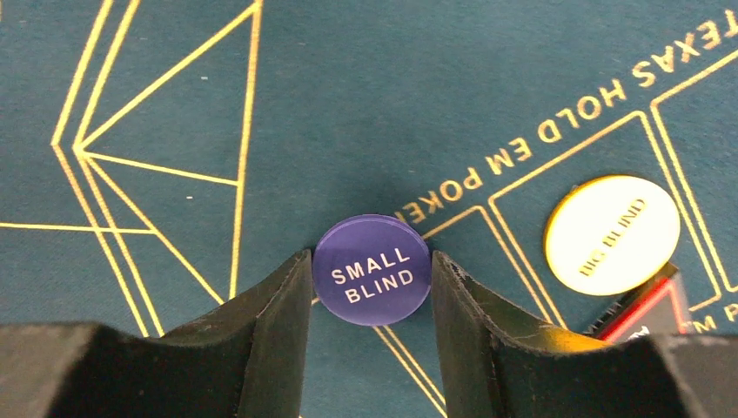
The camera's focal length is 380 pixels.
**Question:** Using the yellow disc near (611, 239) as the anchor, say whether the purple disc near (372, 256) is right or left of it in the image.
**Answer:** left

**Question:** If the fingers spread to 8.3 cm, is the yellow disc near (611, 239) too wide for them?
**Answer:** no

